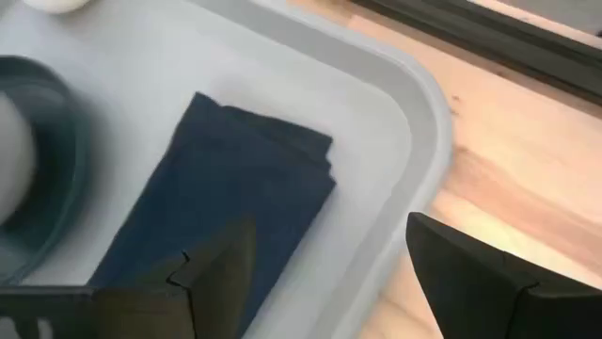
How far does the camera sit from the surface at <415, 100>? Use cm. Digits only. 20.9
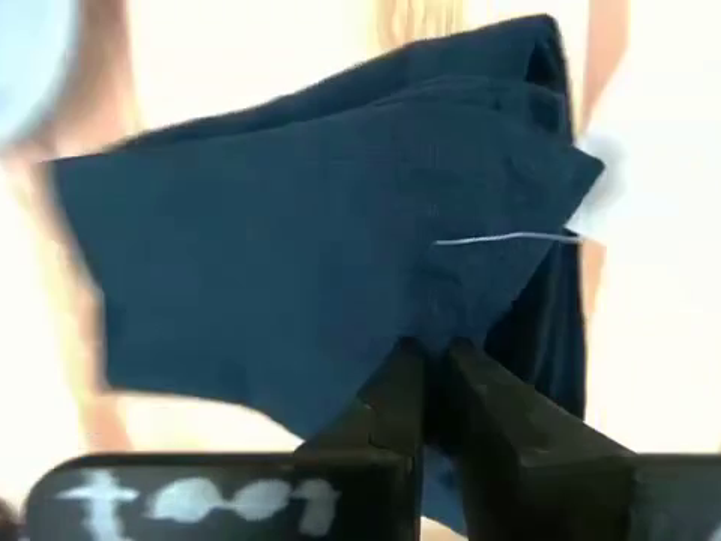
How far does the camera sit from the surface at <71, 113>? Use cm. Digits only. 21.5
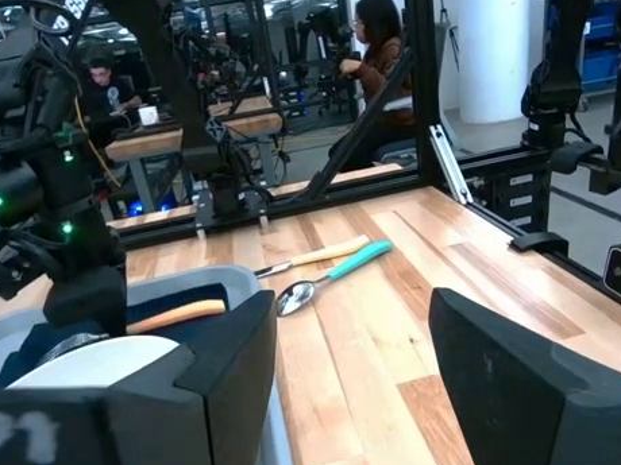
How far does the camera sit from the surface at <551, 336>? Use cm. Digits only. 38.3
